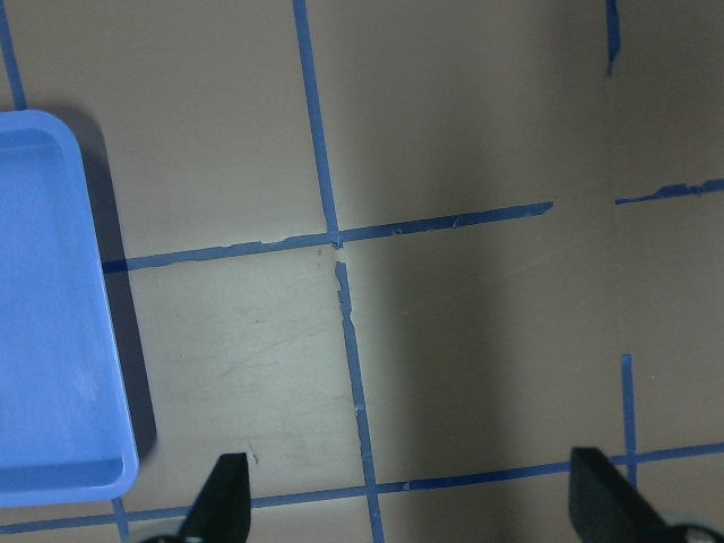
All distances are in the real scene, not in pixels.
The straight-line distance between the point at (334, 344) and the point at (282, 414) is 82 millimeters.
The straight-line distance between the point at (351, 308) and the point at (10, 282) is 296 millimeters.
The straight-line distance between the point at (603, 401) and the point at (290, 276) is 300 millimeters.
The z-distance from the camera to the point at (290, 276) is 453 millimeters.
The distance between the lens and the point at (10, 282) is 454 millimeters.
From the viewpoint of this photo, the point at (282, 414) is 476 millimeters away.
